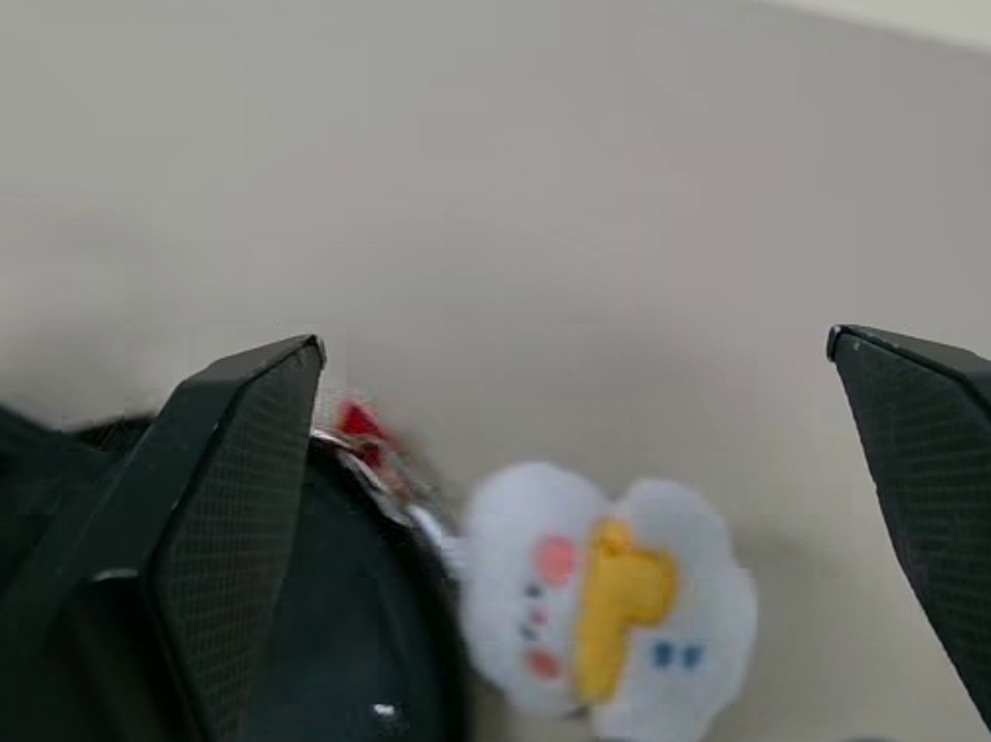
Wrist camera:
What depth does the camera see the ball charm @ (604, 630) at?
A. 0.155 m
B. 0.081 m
A
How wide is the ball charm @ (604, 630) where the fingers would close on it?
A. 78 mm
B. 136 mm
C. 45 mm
C
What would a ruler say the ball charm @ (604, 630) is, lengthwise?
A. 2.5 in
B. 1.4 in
A
